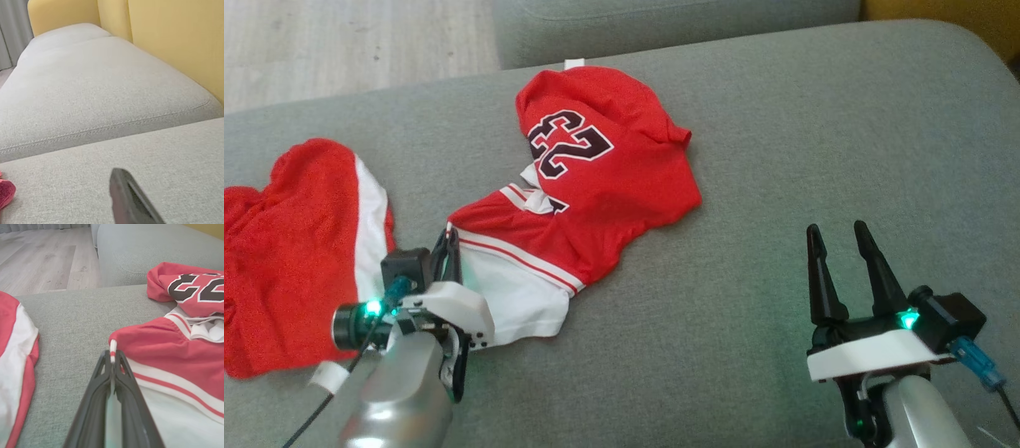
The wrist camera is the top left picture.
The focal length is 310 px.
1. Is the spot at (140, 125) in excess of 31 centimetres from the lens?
Yes.
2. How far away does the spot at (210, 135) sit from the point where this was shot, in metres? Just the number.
0.407
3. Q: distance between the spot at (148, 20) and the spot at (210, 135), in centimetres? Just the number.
90.2
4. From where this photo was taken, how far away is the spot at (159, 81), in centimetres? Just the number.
72.4
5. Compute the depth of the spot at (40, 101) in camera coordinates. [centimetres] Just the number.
70.5
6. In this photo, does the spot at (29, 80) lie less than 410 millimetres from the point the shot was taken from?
No.
